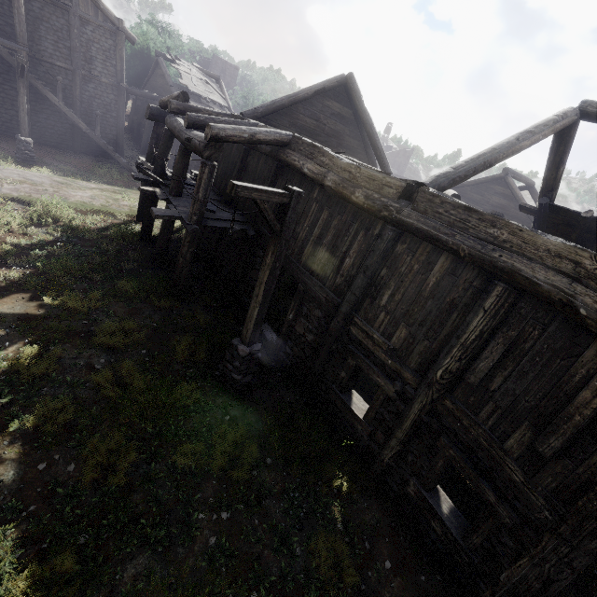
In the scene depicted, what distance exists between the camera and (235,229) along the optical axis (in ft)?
31.4

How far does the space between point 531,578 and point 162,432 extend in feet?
20.5

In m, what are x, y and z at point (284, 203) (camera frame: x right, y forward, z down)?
(-0.25, 5.53, -1.75)

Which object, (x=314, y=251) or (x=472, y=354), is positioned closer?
(x=472, y=354)

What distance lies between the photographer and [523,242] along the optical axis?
4445mm

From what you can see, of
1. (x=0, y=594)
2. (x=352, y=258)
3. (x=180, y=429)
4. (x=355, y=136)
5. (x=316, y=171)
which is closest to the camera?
(x=0, y=594)

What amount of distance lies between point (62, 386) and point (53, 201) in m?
9.18

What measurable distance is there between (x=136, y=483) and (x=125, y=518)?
0.49 meters

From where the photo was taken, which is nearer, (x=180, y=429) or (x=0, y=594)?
(x=0, y=594)

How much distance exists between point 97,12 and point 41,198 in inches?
561

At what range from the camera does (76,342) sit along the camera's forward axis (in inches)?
274

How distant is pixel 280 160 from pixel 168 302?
5.46m

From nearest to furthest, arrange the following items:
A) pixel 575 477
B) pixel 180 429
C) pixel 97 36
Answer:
pixel 575 477 < pixel 180 429 < pixel 97 36

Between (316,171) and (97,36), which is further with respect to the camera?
(97,36)

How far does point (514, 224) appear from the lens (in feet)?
14.9

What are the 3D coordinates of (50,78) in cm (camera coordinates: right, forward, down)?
(-1493, 1800, -1325)

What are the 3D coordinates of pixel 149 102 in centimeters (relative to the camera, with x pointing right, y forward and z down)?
(-1223, 2453, -1614)

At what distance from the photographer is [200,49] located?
45.6m

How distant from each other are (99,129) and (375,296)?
2181cm

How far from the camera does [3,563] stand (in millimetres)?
3604

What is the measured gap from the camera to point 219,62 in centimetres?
4125

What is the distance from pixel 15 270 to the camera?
27.1 ft

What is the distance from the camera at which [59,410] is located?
210 inches
